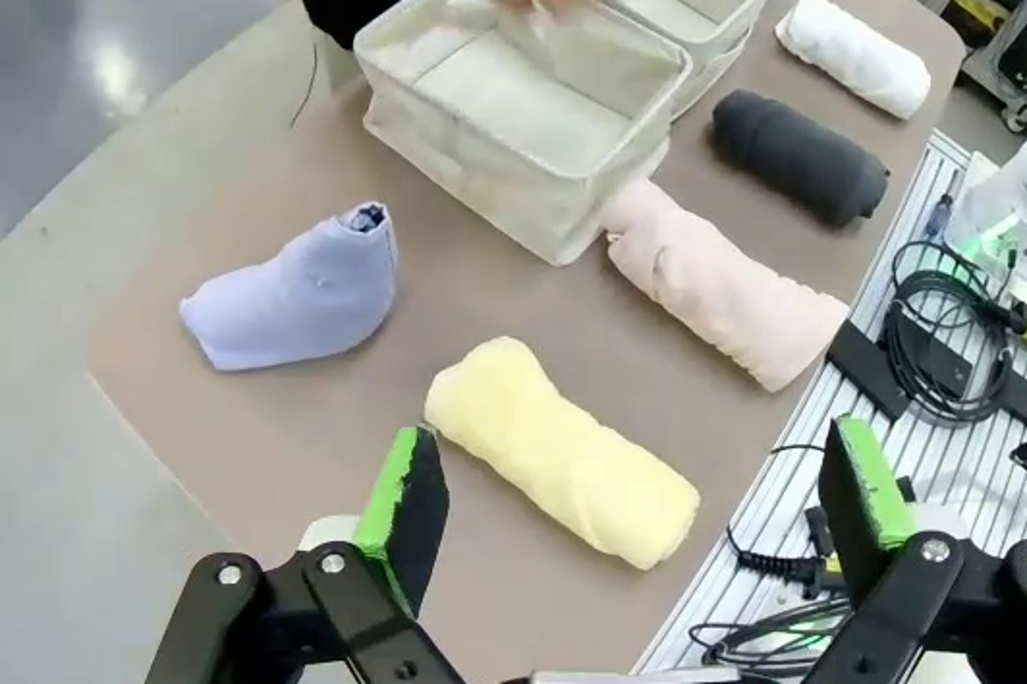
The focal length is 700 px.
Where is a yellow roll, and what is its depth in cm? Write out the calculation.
Position in the image: (560, 451)
Edges: (454, 366), (675, 550)
Size in the image = √((675 - 454)² + (550 - 366)²) = 288 px
True size ≈ 23.0 cm
Distance = focal length × true size / size in the image = 700 × 23.0 / 288 = 55.9 cm
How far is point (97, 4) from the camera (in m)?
1.788
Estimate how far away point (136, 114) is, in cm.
163.1
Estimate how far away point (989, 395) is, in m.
0.866
